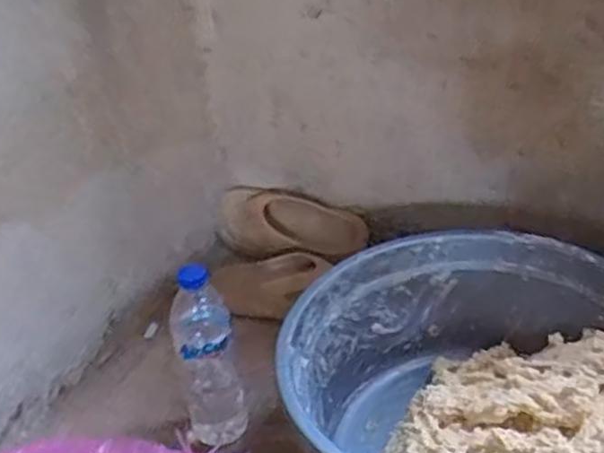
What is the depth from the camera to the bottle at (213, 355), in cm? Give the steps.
Edge pixels: (188, 263), (224, 447)
Physical span across the line of sight ≈ 21.3 cm
Apparent span = √((224 - 188)² + (447 - 263)²) = 187 px
Focal length ≈ 720 px
Depth = focal length · physical span / apparent span = 720 · 21.3 / 187 = 82.0 cm
